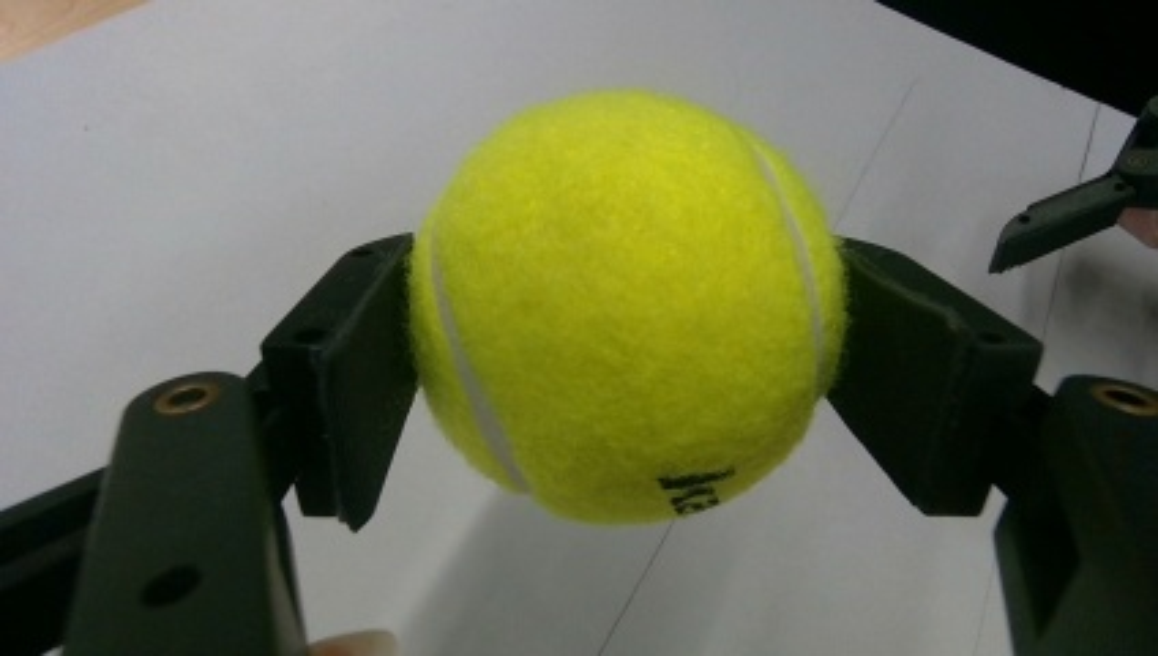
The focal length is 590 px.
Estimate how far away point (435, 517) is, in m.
0.16
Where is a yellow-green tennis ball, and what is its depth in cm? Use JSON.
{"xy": [629, 277], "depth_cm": 7.6}
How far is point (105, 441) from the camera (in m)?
0.16
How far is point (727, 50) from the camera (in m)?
0.31
